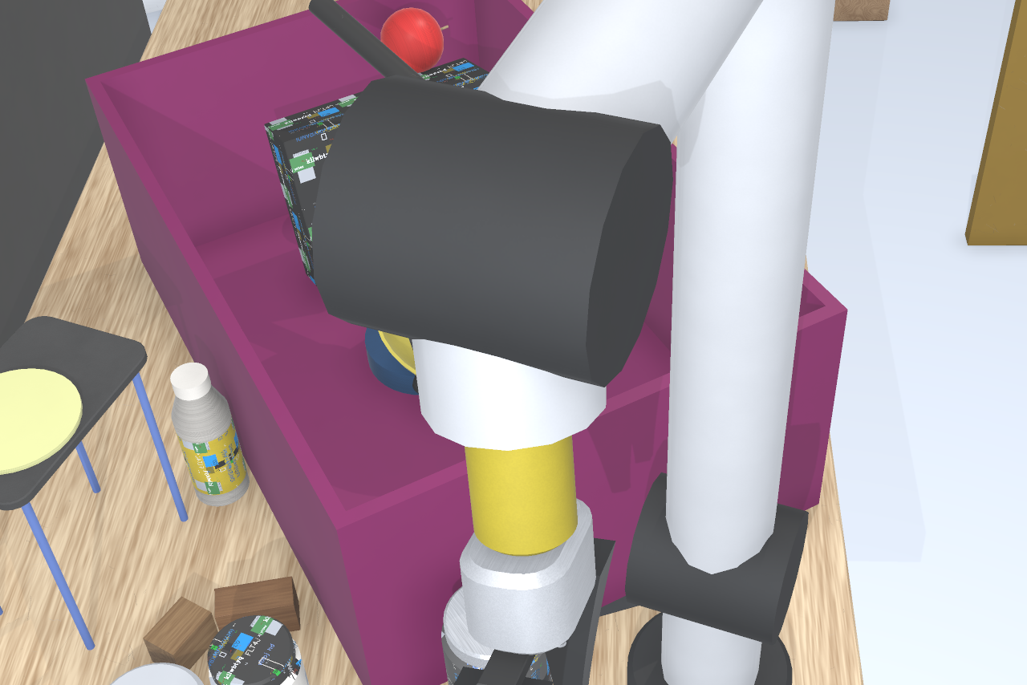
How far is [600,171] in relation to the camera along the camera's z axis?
0.449m

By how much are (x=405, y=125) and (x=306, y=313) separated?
92.4 centimetres

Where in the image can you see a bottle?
[207, 437]

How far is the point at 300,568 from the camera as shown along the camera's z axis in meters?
1.163

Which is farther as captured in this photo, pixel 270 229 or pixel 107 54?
pixel 107 54

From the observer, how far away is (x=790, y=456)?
3.659ft

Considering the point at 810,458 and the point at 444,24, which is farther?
the point at 444,24

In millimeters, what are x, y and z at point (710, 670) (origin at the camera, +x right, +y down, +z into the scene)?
(135, 225, 979)

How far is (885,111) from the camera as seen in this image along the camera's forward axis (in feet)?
9.811

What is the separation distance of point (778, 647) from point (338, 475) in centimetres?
40.6

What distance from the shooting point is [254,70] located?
136.6 centimetres

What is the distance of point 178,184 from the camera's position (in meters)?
1.404

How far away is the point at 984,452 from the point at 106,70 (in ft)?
4.829

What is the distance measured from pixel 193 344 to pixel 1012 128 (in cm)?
170.1

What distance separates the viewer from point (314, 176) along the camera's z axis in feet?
4.314

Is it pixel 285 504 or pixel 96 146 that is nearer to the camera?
pixel 285 504

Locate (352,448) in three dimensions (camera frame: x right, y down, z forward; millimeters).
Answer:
(-141, 93, 1250)

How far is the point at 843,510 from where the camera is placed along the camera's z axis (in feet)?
7.350
